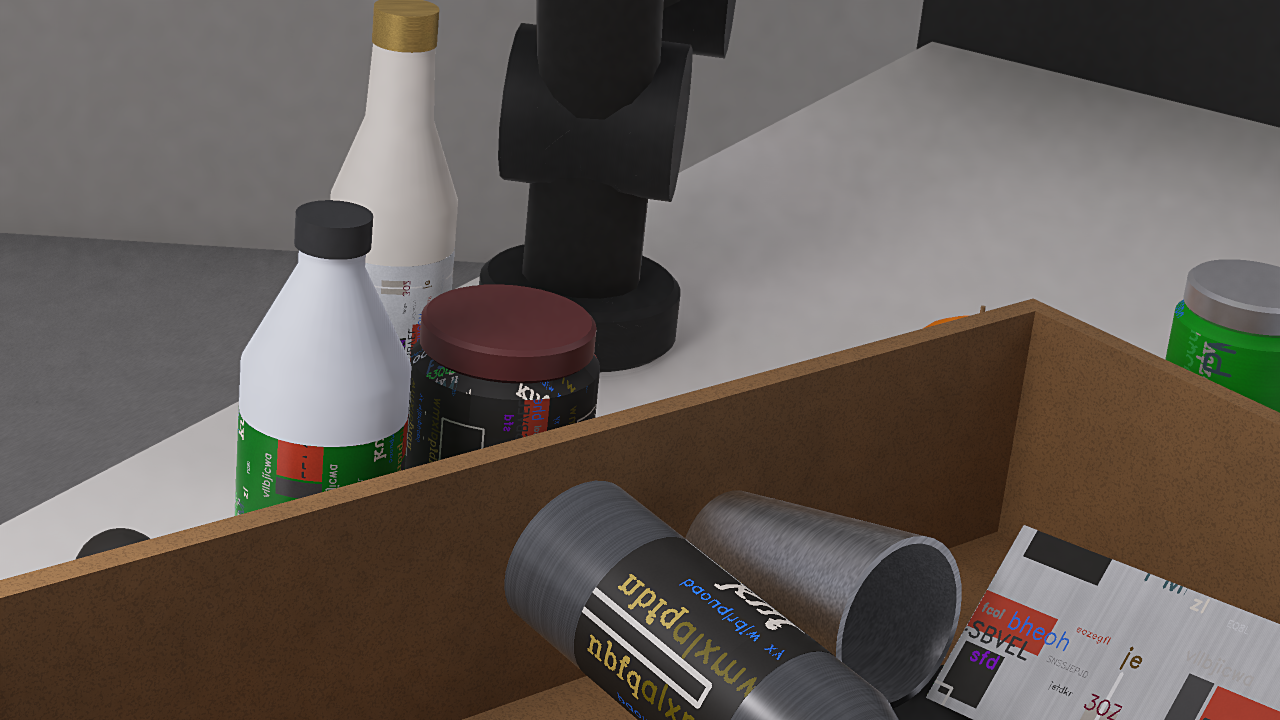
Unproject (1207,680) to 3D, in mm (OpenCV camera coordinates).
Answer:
(211, 119, 982)

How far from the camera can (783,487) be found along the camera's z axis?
45.96 inches

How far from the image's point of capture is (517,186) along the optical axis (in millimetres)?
3599

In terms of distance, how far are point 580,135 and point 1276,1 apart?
0.75 metres

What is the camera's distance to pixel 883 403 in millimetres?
1193

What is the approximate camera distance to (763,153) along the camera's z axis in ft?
5.85

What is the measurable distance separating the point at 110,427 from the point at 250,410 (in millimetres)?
2079

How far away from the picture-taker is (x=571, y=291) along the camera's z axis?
142.5 cm

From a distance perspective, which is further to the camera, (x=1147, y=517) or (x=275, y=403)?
(x=1147, y=517)

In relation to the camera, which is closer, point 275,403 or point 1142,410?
point 275,403

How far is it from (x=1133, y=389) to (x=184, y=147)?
2497 millimetres

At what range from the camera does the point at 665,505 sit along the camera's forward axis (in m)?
1.12

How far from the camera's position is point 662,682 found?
0.90 m

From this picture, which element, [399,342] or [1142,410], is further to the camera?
[1142,410]

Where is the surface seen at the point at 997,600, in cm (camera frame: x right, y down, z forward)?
(14.2, 9.6, 105.3)

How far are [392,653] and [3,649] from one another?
0.583ft

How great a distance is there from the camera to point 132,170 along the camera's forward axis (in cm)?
354.9
